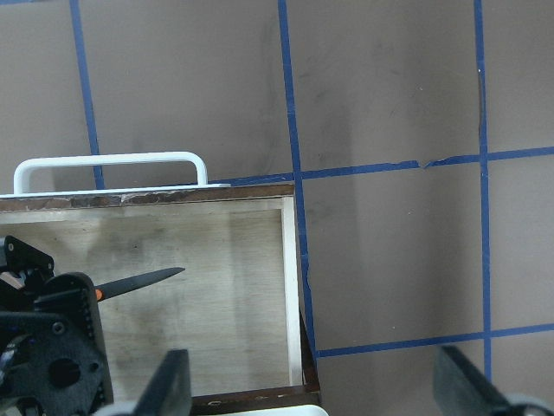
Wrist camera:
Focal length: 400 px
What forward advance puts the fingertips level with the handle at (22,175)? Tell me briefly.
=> About 19.5 centimetres.
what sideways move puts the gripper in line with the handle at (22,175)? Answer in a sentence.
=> That's 23.6 centimetres to the left.
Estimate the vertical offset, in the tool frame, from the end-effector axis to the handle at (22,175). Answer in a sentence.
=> Jog 6.9 centimetres up.
